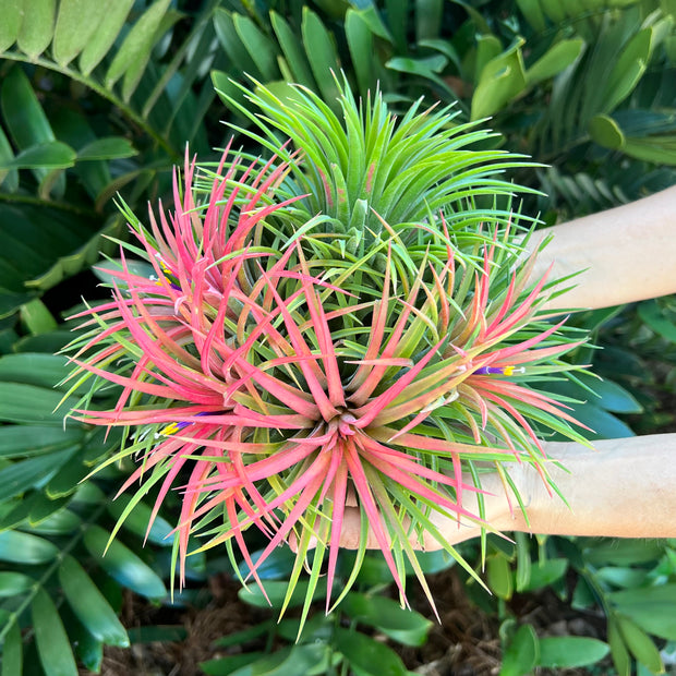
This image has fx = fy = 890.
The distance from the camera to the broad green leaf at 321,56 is 85 cm.
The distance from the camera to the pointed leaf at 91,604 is 84 cm.
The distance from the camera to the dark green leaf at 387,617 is 91 cm.
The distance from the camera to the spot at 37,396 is 81 cm.
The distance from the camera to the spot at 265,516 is 62 cm.
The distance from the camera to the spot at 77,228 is 101 cm.
